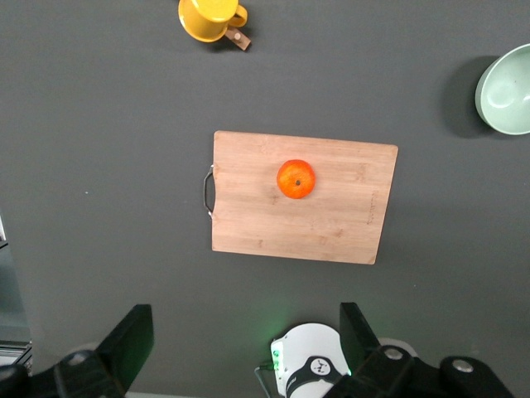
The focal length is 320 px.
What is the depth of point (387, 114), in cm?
56.2
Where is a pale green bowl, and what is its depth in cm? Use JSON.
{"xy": [503, 89], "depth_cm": 53.9}
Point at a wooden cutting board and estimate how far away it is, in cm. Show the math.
Position in the image: (334, 224)
Opposite edges: (215, 190), (385, 204)
Apparent span = √((385 − 215)² + (204 − 190)²) = 171 px
True span ≈ 32.1 cm
Depth = focal length × true span ÷ apparent span = 320 × 32.1 ÷ 171 = 60.1 cm
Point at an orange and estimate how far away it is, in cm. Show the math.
Position in the image: (295, 178)
Opposite edges: (296, 159), (296, 198)
Apparent span = 198 − 159 = 39 px
True span ≈ 6.7 cm
Depth = focal length × true span ÷ apparent span = 320 × 6.7 ÷ 39 = 55.0 cm
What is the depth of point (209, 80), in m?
0.555
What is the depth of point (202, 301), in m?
0.700
